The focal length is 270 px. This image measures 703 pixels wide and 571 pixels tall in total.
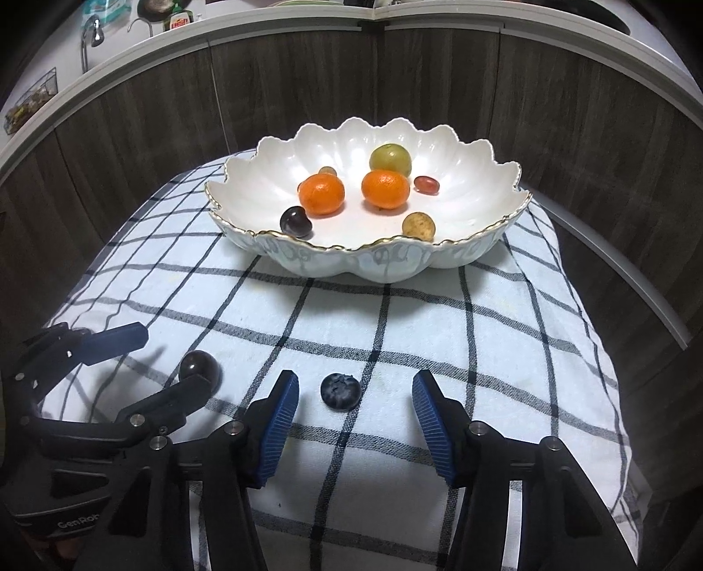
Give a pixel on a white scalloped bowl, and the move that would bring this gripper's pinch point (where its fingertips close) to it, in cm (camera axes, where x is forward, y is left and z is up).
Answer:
(386, 263), offset (1.1, -1.5, 5.6)

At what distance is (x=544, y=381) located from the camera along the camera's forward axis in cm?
13.5

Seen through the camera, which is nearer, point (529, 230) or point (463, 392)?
point (463, 392)

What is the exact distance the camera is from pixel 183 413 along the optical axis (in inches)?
3.73

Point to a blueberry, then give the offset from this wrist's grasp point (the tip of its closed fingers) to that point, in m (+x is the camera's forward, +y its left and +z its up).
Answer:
(340, 391), offset (0.005, 0.010, -0.009)

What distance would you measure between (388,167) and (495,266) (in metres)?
0.152

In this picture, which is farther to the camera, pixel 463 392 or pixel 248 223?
pixel 248 223

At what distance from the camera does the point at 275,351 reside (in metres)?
0.165

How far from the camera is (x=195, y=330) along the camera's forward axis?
0.176 meters

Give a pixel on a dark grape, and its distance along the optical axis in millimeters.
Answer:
(200,366), 135 millimeters

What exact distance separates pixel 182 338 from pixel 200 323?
19 millimetres

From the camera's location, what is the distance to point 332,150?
30.9 centimetres

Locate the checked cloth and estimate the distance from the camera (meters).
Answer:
(505,334), 0.162 meters

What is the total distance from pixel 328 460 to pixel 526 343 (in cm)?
14.3

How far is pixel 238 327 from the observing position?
178 millimetres

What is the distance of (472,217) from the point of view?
0.753ft

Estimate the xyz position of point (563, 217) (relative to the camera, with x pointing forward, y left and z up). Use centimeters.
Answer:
(38.7, -39.5, 16.2)

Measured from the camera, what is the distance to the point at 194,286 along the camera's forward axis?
207mm

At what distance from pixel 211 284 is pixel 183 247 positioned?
0.085m

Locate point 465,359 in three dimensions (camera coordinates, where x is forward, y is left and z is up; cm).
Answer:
(15.4, -6.6, -3.6)

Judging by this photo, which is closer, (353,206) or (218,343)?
(218,343)
